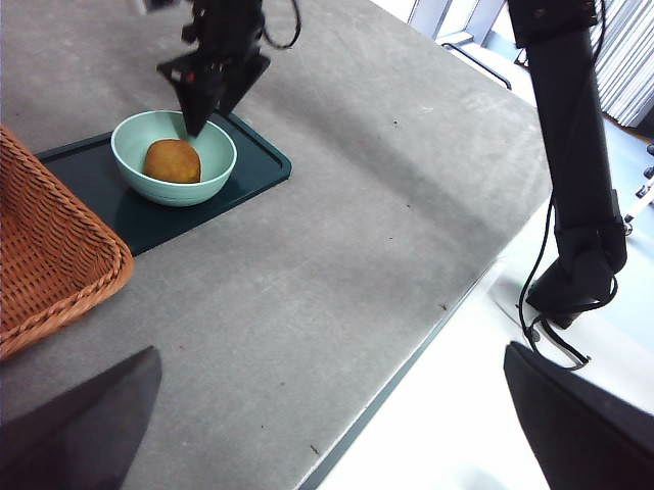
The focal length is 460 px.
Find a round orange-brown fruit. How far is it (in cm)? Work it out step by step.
Pixel: (171, 159)
Opposite edges: (146, 157), (199, 163)
Span in the image = √((199 − 146)² + (163 − 157)²) = 53 px
Actual span ≈ 5.3 cm
Distance = focal length × actual span / span in the image = 460 × 5.3 / 53 = 46.0 cm
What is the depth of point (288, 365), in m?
0.418
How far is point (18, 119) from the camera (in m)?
0.524
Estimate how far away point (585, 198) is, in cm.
46.7
